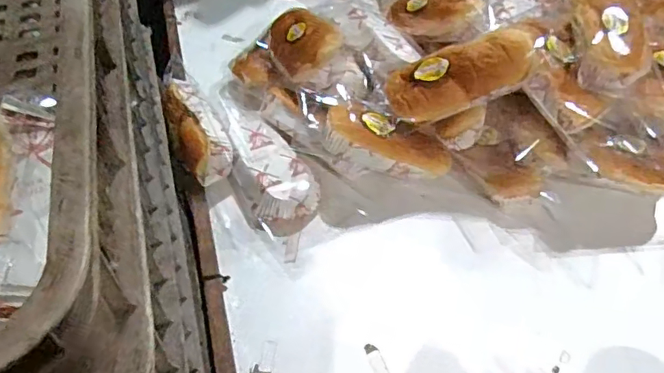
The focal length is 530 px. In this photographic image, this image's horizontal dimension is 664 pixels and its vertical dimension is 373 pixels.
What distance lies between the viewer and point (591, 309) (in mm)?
513

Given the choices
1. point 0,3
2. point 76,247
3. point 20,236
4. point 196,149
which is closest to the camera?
point 76,247

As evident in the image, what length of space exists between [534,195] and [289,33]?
0.340 metres

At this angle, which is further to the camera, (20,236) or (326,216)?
(326,216)

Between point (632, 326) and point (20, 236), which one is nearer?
point (20, 236)

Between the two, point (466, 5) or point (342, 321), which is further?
point (466, 5)

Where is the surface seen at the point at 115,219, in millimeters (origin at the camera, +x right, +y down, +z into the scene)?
(-118, 18, 287)

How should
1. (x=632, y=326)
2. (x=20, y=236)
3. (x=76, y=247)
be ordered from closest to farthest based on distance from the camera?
(x=76, y=247) < (x=20, y=236) < (x=632, y=326)

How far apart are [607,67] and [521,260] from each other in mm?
211

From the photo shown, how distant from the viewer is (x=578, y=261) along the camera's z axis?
55.2cm

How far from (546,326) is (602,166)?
7.07 inches

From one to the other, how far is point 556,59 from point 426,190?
0.193 meters

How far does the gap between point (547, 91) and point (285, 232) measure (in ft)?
1.023

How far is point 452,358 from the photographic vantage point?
1.603 ft

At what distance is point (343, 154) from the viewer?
1.813ft

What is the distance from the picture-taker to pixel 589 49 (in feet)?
1.724

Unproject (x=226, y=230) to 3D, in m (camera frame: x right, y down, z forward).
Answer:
(-0.114, 0.048, 0.575)

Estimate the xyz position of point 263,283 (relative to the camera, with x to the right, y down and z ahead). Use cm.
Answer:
(-7.0, 9.8, 53.6)

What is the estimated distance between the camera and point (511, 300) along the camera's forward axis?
525mm

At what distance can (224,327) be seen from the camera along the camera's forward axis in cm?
50.3

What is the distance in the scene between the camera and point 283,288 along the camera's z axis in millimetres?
532

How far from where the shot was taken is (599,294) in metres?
0.525

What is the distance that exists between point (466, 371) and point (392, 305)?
9.0 centimetres
